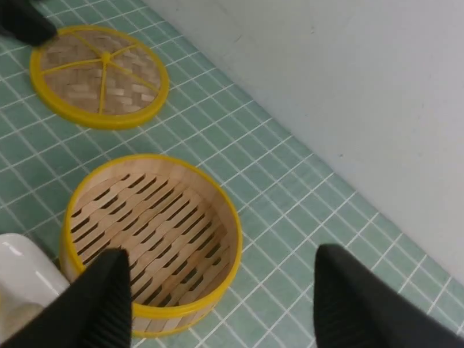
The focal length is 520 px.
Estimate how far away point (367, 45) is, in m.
0.767
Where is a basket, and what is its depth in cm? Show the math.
Pixel: (150, 207)
Opposite edges: (82, 181), (221, 297)
Apparent span = √((221 − 82)² + (297 − 181)²) = 181 px
True span ≈ 22.2 cm
Depth = focal length × true span / apparent span = 520 × 22.2 / 181 = 63.8 cm
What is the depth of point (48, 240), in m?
0.667
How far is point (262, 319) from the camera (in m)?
0.683
